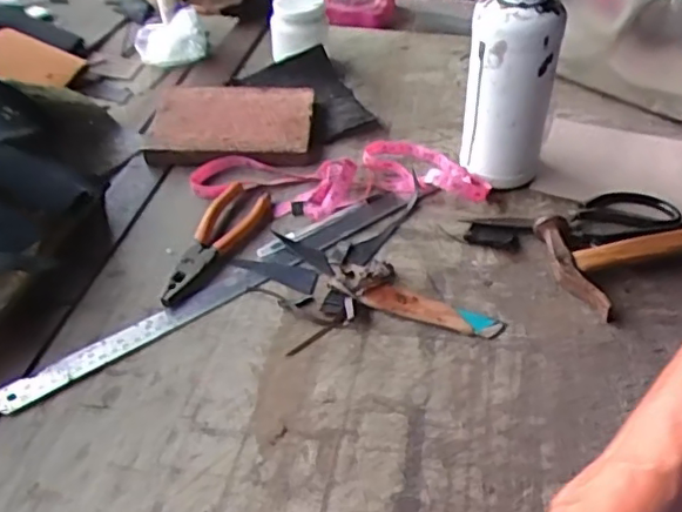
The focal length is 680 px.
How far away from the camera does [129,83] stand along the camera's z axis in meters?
0.930

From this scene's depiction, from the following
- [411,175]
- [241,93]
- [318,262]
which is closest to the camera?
[318,262]

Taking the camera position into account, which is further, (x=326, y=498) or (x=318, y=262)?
(x=318, y=262)

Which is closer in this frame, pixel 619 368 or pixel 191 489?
pixel 191 489

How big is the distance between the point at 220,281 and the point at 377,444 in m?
0.226

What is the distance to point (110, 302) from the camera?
62.8cm

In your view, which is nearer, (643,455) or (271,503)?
(643,455)

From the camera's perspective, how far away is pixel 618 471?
343mm

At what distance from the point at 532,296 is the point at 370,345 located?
0.160 m

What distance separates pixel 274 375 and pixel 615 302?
31.5 cm

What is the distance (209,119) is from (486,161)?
1.082ft

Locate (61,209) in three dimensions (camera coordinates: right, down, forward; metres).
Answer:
(-0.258, -0.043, 0.646)

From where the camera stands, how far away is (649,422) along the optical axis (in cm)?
35.1

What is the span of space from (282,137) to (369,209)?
0.143 meters

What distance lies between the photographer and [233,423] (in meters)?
0.527

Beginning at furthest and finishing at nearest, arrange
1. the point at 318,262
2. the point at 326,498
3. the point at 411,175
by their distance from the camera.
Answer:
the point at 411,175, the point at 318,262, the point at 326,498

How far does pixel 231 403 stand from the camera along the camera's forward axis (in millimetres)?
541

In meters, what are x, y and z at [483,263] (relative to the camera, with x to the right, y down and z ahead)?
(0.137, 0.007, 0.651)

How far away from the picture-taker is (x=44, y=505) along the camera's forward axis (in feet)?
1.580

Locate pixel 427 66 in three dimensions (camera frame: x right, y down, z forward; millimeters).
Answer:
(122, -266, 955)

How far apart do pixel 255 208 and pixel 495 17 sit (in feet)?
0.989

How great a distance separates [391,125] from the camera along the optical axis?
828 mm

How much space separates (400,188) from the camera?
73.9cm
